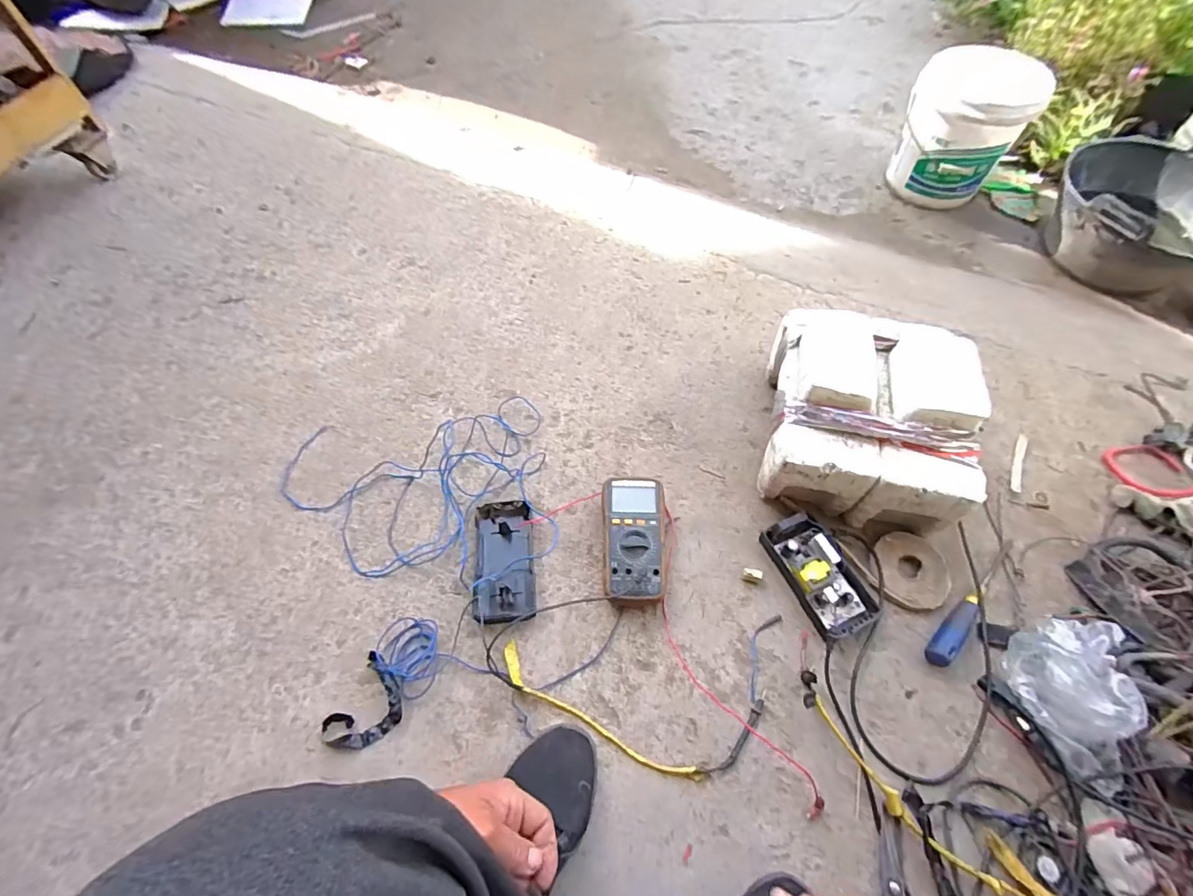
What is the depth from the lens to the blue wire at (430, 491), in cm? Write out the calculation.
Edges: (279, 494), (544, 452)
Real size across the line of sight ≈ 41.1 cm
Size in pixels = √((544 - 279)² + (494 - 452)²) = 268 px
Focal length ≈ 510 px
Depth = focal length × real size / size in pixels = 510 × 41.1 / 268 = 78.2 cm
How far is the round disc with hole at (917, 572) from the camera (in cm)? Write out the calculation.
Edges: (912, 534), (912, 611)
Real size across the line of sight ≈ 11.4 cm
Size in pixels = 611 - 534 = 77 px
Depth = focal length × real size / size in pixels = 510 × 11.4 / 77 = 75.5 cm
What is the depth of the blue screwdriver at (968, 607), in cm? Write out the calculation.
Edges: (1000, 557), (929, 664)
Real size across the line of sight ≈ 18.3 cm
Size in pixels = √((1000 - 929)² + (664 - 557)²) = 128 px
Depth = focal length × real size / size in pixels = 510 × 18.3 / 128 = 72.9 cm
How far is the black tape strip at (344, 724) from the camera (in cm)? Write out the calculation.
Edges: (383, 657), (324, 744)
Real size across the line of sight ≈ 12.9 cm
Size in pixels = √((383 - 324)² + (744 - 657)²) = 105 px
Depth = focal length × real size / size in pixels = 510 × 12.9 / 105 = 62.7 cm
